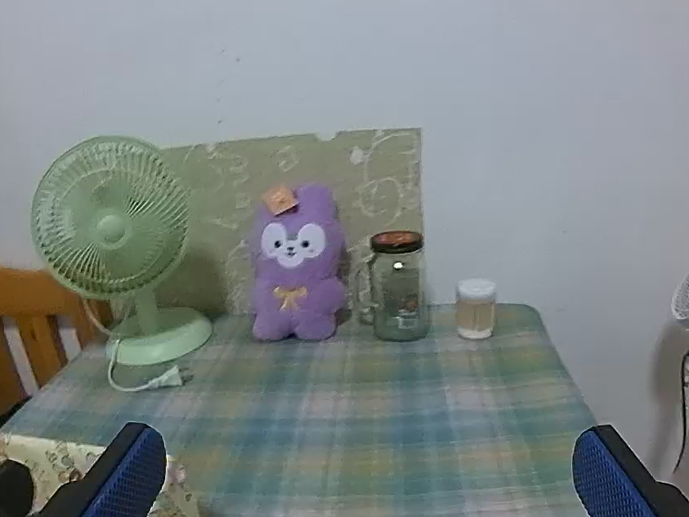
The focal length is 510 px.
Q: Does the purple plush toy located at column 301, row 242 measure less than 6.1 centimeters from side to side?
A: No
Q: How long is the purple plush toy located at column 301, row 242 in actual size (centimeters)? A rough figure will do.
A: 22
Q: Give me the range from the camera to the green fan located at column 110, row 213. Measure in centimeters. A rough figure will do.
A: 55
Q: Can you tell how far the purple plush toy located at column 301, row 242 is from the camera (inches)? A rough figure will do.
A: 27
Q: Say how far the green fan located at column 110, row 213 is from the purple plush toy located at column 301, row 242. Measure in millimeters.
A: 264
